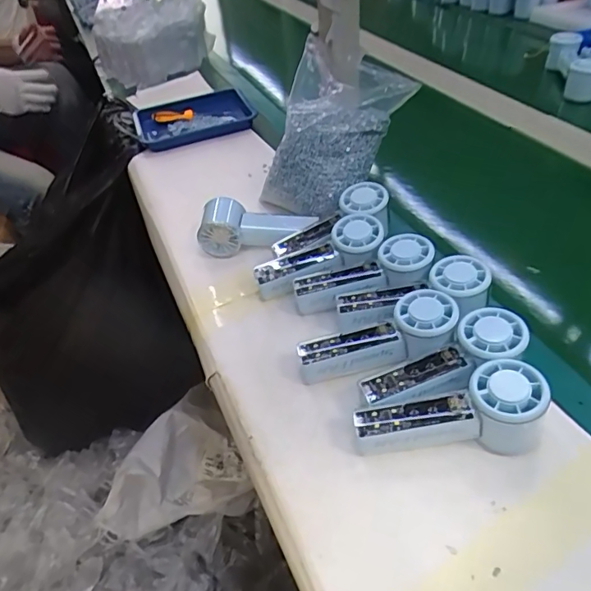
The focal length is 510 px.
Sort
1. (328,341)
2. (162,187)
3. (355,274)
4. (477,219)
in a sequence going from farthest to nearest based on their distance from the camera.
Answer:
(477,219) → (162,187) → (355,274) → (328,341)

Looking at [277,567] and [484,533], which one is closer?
[484,533]

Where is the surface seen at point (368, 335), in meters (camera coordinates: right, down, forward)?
(0.068, 0.037, 0.472)

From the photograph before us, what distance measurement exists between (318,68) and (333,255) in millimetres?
232

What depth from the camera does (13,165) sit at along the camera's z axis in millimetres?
1246

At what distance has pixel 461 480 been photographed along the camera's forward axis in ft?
1.319

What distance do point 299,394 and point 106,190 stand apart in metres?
0.596

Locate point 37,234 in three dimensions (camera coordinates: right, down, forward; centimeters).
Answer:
(-52.9, -12.5, 104.3)

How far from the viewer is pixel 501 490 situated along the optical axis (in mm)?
393

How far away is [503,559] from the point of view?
0.359 meters

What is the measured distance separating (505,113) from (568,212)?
0.811 feet

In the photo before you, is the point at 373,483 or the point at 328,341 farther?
the point at 328,341

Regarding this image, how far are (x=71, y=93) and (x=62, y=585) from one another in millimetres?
1184

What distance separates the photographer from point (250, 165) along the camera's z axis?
0.782 m

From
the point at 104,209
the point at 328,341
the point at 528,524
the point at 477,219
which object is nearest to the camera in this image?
the point at 528,524

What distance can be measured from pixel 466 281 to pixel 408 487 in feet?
0.640

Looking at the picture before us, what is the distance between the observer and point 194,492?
3.722ft

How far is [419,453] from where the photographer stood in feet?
1.382

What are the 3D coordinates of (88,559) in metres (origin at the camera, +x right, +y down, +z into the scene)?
(-0.430, 0.548, 1.056)

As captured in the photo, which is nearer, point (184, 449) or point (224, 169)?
point (224, 169)

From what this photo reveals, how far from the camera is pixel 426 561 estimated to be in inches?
14.30

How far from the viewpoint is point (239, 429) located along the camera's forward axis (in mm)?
467

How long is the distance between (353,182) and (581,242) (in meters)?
0.689
